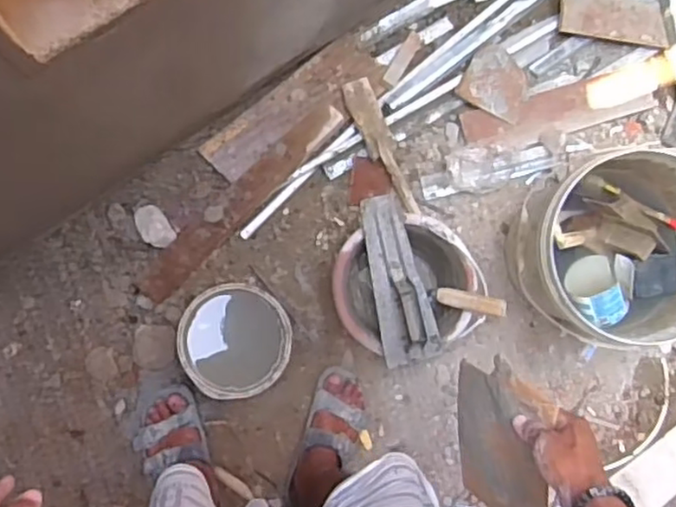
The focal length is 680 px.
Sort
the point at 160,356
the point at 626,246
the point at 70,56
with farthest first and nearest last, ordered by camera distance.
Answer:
1. the point at 160,356
2. the point at 626,246
3. the point at 70,56

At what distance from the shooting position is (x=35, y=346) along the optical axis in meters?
1.216

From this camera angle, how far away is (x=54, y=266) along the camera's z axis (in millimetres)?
1218

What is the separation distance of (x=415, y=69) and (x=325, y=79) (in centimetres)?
17.5

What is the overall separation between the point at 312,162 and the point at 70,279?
47.4cm

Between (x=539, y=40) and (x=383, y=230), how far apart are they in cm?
52.3

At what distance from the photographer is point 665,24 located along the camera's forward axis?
130.4cm

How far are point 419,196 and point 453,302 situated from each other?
0.871ft

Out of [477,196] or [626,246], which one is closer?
[626,246]

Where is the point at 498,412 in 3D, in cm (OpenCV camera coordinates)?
(17.0, 16.7, 71.5)

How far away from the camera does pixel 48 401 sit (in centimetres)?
121.1

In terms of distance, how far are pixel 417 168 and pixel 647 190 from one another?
1.375ft

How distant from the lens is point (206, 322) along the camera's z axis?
212.9cm

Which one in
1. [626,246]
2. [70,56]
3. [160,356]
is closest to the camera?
[70,56]

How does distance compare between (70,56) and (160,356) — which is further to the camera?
(160,356)

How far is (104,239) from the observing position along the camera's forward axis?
1.227 m

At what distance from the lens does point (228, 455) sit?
1.256 meters

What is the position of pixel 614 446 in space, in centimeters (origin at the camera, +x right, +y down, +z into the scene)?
(55.6, 38.9, 134.8)

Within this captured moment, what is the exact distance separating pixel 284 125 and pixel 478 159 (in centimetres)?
36.9

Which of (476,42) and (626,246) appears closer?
(626,246)

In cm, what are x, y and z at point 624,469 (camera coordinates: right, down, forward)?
(57.5, 43.3, 134.4)

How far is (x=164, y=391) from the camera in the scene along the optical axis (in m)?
1.229

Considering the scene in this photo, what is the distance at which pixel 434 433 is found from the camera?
50.85 inches
